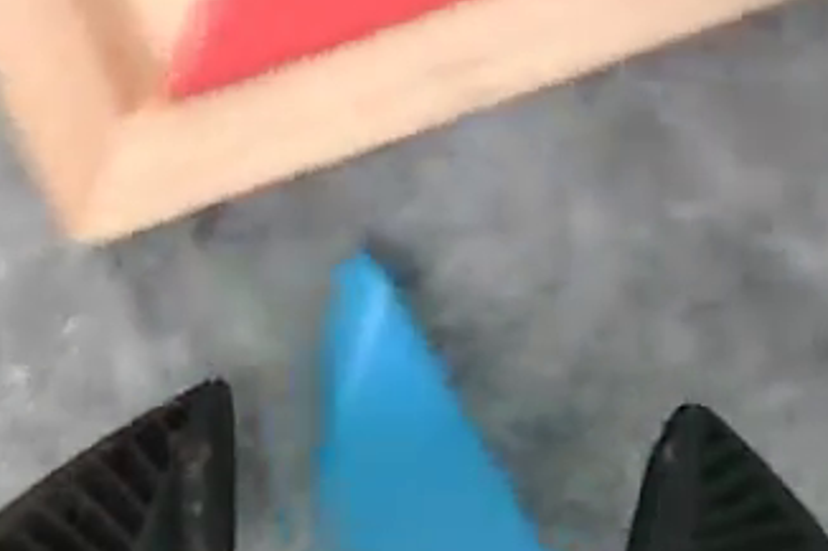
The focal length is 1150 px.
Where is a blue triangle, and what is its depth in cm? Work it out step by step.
Location: (415, 498)
Edges: (318, 509), (469, 421)
Size in the image = sqrt((469 - 318)^2 + (509 - 421)^2) = 175 px
Physical size ≈ 1.8 cm
Depth = focal length * physical size / size in the image = 1150 * 1.8 / 175 = 11.8 cm
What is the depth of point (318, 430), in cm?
12.5
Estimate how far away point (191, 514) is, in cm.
11.3
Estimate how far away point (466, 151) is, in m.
0.117
